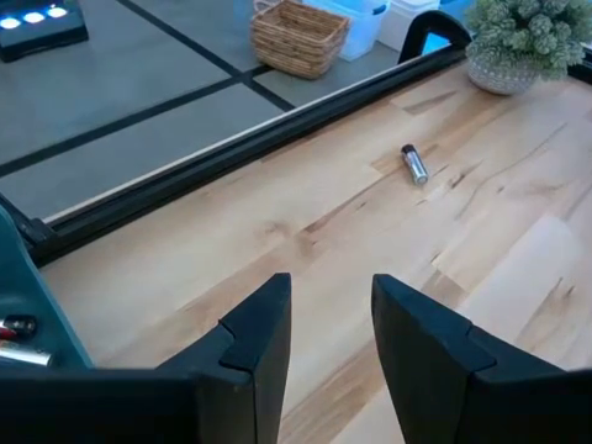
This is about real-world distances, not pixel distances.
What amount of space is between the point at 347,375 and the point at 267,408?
201 mm

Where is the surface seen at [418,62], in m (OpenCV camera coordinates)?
(0.168, -0.219, 0.546)

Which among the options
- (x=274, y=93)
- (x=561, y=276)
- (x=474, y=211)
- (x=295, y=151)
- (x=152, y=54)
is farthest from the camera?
(x=152, y=54)

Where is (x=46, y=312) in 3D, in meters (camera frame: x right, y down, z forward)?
(-0.164, 0.060, 0.260)

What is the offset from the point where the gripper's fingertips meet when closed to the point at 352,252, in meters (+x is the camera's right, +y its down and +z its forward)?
(0.036, 0.005, 0.221)

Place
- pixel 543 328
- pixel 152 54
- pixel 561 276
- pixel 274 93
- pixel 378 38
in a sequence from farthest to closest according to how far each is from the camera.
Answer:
pixel 378 38
pixel 152 54
pixel 274 93
pixel 561 276
pixel 543 328

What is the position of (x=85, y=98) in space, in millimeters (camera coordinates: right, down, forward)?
(-997, -588, 1886)

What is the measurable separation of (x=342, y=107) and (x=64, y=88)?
1950 mm

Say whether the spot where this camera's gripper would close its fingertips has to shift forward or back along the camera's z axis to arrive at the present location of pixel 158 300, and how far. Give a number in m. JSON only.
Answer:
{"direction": "forward", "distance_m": 0.174}

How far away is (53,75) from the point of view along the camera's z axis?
6.538 ft

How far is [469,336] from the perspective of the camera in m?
0.07

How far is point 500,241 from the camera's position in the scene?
13.94 inches

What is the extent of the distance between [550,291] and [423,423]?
30.9 centimetres

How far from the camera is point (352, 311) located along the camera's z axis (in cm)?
29.3

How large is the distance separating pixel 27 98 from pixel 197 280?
6.709 feet

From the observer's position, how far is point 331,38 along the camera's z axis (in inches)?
79.57

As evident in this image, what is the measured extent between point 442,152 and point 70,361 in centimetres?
39.0

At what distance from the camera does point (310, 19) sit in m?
2.18

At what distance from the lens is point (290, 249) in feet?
1.07

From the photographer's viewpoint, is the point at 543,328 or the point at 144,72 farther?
the point at 144,72

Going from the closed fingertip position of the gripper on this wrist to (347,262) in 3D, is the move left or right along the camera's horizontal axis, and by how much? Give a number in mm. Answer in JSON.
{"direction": "right", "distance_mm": 31}

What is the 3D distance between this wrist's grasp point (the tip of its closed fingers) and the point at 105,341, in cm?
21.1

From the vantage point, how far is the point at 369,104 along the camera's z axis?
487 mm

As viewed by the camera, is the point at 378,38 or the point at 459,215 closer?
the point at 459,215

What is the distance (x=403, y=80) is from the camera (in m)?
0.52

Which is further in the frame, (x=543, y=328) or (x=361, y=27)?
(x=361, y=27)

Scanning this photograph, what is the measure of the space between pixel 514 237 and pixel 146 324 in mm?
317
